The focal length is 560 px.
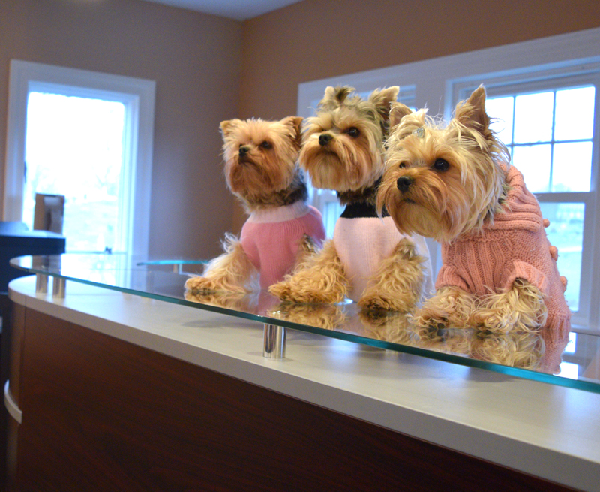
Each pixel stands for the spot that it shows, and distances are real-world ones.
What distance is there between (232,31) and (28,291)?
3.90m

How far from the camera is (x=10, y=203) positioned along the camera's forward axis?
4.11 m

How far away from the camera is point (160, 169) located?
4746mm

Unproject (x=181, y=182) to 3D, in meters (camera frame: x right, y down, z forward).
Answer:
(-1.02, -0.55, 4.86)

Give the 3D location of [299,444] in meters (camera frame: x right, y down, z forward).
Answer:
(0.00, 0.28, 0.79)

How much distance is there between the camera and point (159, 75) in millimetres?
4617

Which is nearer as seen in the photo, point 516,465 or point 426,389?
point 516,465

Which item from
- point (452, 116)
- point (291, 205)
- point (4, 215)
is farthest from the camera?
point (4, 215)

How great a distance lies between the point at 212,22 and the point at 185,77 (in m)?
0.55

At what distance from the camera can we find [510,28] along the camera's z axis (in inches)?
126

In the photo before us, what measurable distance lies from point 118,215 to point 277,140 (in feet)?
12.2

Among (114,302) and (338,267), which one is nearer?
(338,267)

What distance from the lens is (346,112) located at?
114cm

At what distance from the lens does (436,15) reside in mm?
3549

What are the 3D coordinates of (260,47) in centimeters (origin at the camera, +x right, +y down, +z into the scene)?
(-34, -170, 484)

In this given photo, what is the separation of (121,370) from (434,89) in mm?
2995

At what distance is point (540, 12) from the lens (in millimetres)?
3082

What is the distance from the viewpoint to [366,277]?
1131mm

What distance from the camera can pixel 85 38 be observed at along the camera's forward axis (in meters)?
4.27

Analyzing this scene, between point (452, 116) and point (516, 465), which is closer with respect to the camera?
point (516, 465)

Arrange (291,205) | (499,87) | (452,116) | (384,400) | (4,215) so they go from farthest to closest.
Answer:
(4,215) > (499,87) > (291,205) > (452,116) > (384,400)

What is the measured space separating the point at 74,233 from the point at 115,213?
36 centimetres

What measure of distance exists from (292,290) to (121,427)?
1.49 feet
